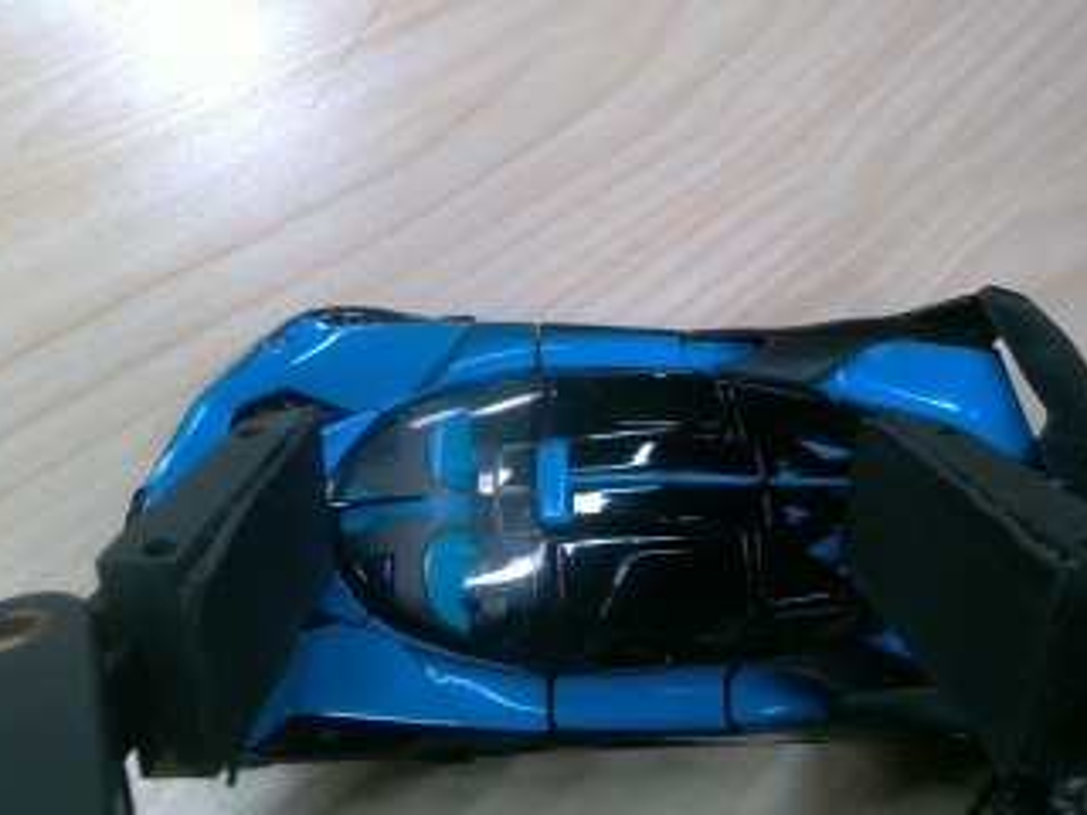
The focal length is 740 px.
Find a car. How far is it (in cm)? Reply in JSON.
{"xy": [589, 592], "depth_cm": 8.7}
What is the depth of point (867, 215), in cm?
17.2
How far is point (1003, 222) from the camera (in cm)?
17.5
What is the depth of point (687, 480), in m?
0.089
